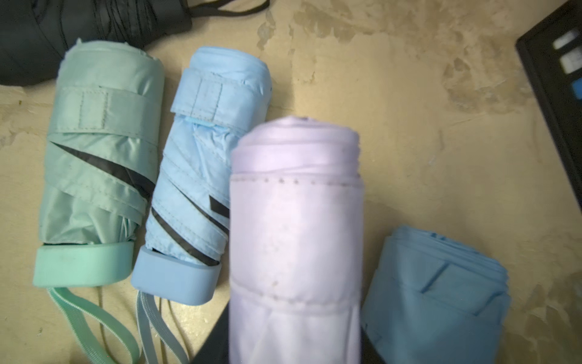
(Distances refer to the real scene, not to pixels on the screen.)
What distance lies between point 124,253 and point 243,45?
0.18m

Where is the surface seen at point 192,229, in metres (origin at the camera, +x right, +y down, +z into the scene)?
(-0.059, 0.028, 0.127)

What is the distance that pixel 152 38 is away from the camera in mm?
174

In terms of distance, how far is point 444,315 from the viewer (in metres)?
0.11

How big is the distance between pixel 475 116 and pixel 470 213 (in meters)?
0.08

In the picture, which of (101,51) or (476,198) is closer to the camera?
(101,51)

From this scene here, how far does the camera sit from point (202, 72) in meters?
0.13

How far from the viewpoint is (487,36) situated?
0.19 metres

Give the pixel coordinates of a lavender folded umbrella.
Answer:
(295, 236)

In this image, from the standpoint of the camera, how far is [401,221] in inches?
6.37

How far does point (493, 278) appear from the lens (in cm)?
11.4

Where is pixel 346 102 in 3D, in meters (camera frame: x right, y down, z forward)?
(0.051, -0.063, 0.177)

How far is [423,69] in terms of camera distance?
0.603 feet

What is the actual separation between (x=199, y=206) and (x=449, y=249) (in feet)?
0.51

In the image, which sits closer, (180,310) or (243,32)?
(180,310)

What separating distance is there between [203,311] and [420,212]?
0.593 ft

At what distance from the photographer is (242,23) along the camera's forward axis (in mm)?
188

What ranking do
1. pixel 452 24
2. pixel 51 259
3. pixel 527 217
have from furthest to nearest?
1. pixel 452 24
2. pixel 527 217
3. pixel 51 259
